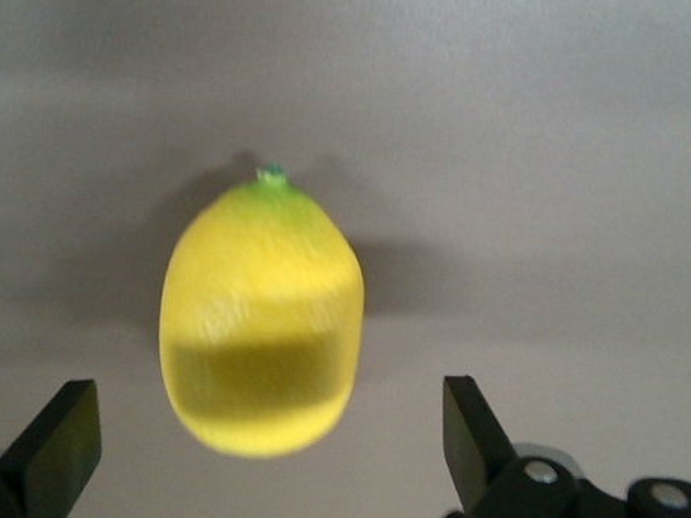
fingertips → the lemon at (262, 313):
0.026 meters.
